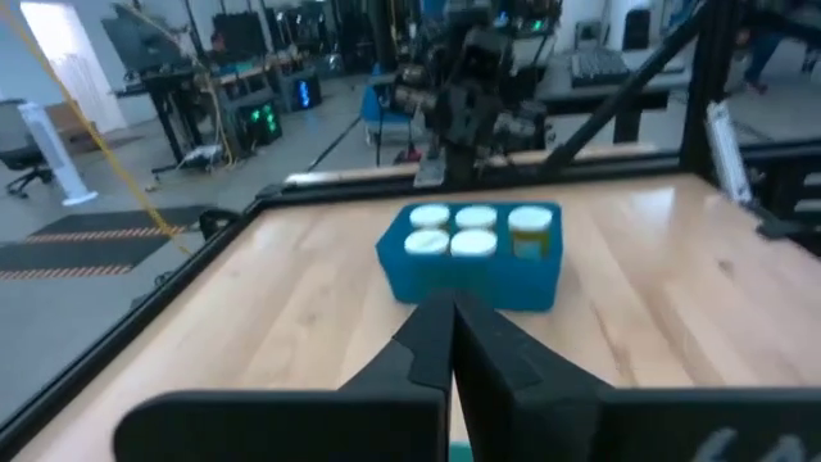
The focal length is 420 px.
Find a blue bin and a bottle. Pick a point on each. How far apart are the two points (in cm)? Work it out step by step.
Blue bin: pixel (511, 281), depth ~ 39.1 cm
Bottle: pixel (529, 218), depth ~ 43.5 cm
Difference across the image ~ 6.8 cm
Depth difference = 43.5 - 39.1 = 4.4 cm
Distance = sqrt(difference across the image**2 + depth difference**2) = sqrt(6.8**2 + 4.4**2) = 8.1 cm
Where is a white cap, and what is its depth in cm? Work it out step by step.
Location: (471, 243)
Edge pixels: (450, 243), (497, 243)
Size in pixels = 497 - 450 = 47 px
True size ~ 4.5 cm
Distance = focal length * true size / size in pixels = 420 * 4.5 / 47 = 40.2 cm
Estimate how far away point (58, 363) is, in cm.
178.4
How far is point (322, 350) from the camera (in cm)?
39.7
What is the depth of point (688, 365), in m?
0.324
